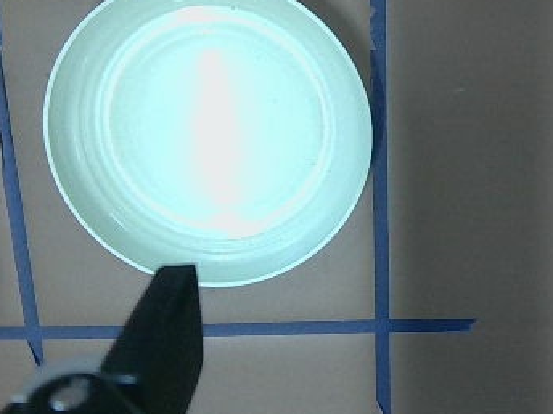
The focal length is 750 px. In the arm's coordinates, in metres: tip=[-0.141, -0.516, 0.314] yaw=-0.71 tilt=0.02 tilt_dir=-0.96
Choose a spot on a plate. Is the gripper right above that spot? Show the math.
Plate: at (208, 119)
Where the gripper would land: (391, 59)
Offset right in the image ≈ -0.115 m
Offset up in the image ≈ -0.035 m
Image right, in the arm's axes = (cos(yaw), sin(yaw)) = (cos(-0.71), sin(-0.71)) = (0.758, -0.652)
Image up, in the arm's axes = (-sin(yaw), cos(yaw)) = (0.652, 0.758)
Move = offset right × image right + offset up × image up = -0.115 × (0.758, -0.652) + (-0.035) × (0.652, 0.758) = (-0.110, 0.048) m
Goal = tip + move = (-0.141, -0.516) + (-0.110, 0.048) = (-0.251, -0.468) m
Length of the move = √((-0.110)² + 0.048²) = 0.120 m
Lined up (within 0.02 m)? 0.120 ≥ 0.02, so no
